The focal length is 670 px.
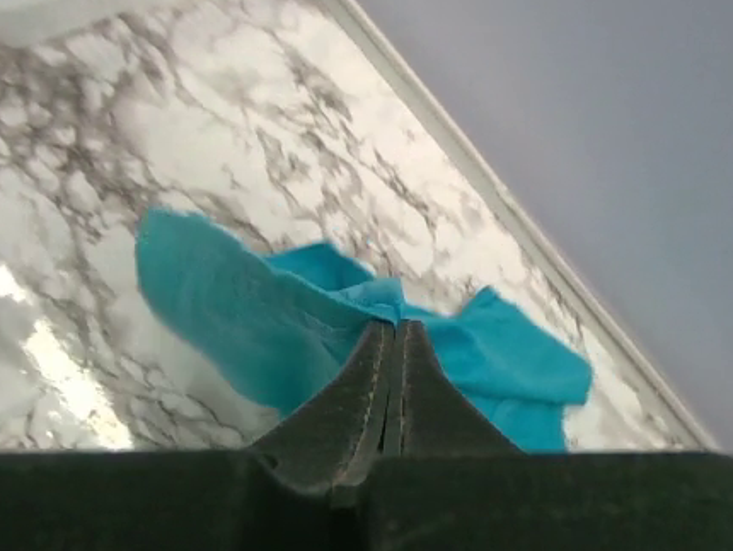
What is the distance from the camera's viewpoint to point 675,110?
21.27 inches

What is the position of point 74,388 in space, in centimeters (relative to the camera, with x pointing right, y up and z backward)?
(-21.9, -8.4, -52.7)

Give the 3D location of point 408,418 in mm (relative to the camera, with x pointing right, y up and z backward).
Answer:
(6, -19, -90)

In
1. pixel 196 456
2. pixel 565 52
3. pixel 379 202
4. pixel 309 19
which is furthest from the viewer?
pixel 309 19

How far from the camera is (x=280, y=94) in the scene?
0.69 metres

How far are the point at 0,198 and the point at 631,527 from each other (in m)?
0.62

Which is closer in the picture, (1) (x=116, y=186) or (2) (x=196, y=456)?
(2) (x=196, y=456)

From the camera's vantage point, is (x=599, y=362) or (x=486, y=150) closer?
(x=599, y=362)

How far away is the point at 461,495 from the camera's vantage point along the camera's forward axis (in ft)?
0.11

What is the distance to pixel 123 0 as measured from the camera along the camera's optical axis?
630mm

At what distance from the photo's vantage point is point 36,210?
0.57 metres

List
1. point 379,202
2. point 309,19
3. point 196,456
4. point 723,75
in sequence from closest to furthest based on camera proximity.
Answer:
point 196,456 < point 723,75 < point 379,202 < point 309,19

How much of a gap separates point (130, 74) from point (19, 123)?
0.354ft

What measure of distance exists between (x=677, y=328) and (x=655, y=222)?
121 mm

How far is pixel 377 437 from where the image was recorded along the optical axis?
0.09 m

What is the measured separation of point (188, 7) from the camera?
0.69 m

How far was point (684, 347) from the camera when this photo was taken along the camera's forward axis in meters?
0.67

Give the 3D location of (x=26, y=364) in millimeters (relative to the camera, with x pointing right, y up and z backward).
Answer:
(-253, -66, -524)

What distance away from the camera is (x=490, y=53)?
663mm

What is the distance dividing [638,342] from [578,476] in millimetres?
739

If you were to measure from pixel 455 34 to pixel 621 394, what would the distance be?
413 millimetres

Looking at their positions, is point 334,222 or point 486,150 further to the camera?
point 486,150

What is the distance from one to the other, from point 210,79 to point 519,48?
0.30 meters
